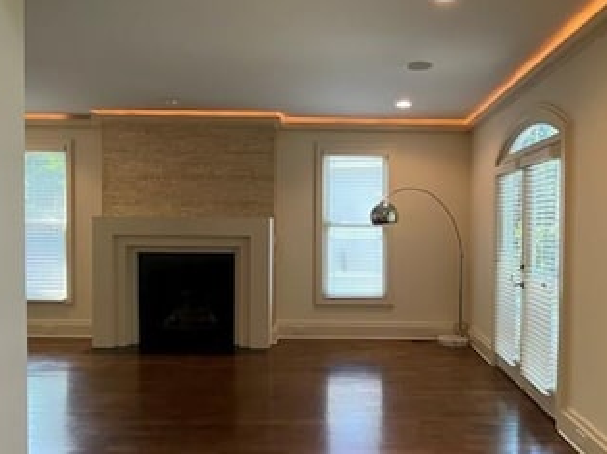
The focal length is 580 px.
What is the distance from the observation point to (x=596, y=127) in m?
3.25

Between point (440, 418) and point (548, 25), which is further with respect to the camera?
point (440, 418)

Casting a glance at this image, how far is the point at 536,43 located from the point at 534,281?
71.2 inches

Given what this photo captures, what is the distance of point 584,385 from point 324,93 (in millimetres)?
3302

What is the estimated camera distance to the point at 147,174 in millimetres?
6727

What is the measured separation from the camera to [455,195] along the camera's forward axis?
673 centimetres

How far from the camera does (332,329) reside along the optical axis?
271 inches

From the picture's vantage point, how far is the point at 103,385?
5.04 meters

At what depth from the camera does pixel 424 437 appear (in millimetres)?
3587

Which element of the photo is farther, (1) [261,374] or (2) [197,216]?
(2) [197,216]

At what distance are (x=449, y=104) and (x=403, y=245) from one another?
6.05 ft

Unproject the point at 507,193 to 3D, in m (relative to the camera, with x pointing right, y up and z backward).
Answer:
(1.90, 0.31, -5.15)

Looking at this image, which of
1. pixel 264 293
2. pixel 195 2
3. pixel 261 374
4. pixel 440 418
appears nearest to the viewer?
pixel 195 2

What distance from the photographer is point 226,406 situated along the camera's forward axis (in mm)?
4379

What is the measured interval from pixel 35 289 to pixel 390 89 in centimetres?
477

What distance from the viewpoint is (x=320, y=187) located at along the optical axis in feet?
22.4

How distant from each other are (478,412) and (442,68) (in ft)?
8.52

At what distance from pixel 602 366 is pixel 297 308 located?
166 inches

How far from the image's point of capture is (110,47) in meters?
4.13

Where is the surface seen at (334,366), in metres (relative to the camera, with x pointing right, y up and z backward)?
(0.33, -1.35, -5.53)

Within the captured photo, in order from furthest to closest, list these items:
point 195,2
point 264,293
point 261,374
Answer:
1. point 264,293
2. point 261,374
3. point 195,2

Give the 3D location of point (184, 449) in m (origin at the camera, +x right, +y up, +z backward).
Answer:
(-0.69, -1.34, -3.53)

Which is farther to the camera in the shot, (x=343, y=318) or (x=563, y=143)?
(x=343, y=318)
